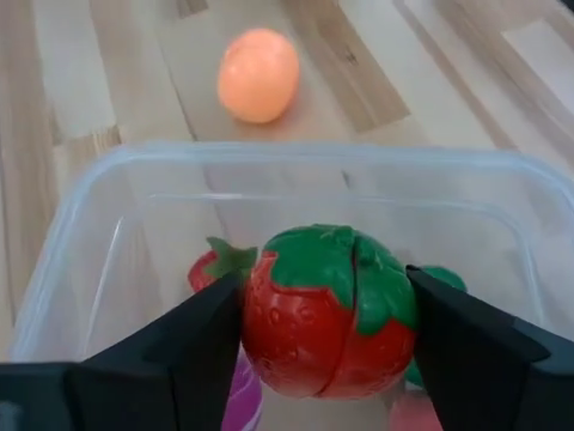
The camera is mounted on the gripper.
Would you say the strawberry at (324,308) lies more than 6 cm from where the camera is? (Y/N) Y
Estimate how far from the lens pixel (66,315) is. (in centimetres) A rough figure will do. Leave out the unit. 12
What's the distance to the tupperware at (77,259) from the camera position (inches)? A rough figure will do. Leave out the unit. 5
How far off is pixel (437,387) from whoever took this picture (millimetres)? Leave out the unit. 85
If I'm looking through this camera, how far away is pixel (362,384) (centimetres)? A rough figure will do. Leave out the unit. 8
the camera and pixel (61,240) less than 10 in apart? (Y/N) Y
